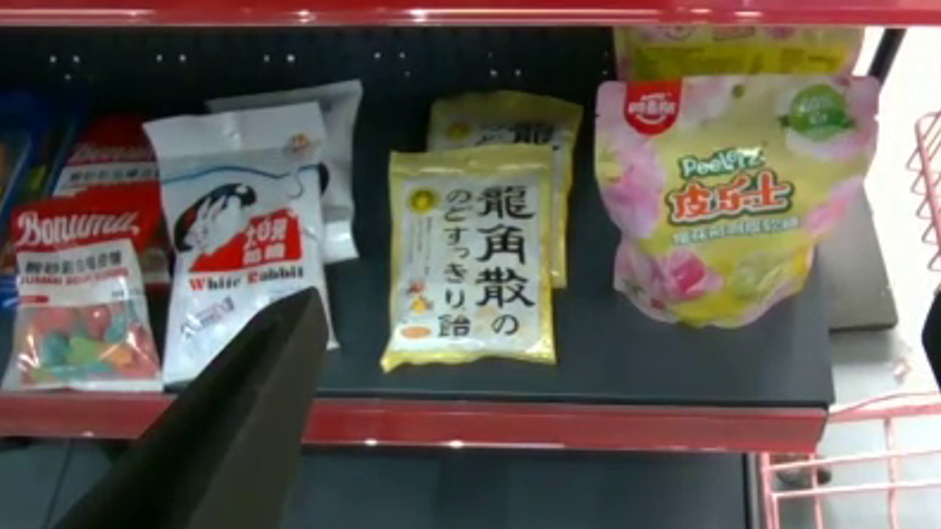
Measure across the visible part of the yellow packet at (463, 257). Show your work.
Real size ≈ 12.2 cm
Edge pixels: (391, 257), (549, 257)
Size in the image = 549 − 391 = 158 px
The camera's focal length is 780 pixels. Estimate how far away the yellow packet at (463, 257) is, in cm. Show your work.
Distance = focal length × real size / size in the image = 780 × 12.2 / 158 = 60.2 cm
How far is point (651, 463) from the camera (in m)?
0.97
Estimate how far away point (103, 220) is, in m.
0.61
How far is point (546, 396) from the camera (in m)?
0.59
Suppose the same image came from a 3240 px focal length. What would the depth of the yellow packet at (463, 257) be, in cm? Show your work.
Distance = focal length × real size / size in the image = 3240 × 12.2 / 158 = 250.2 cm
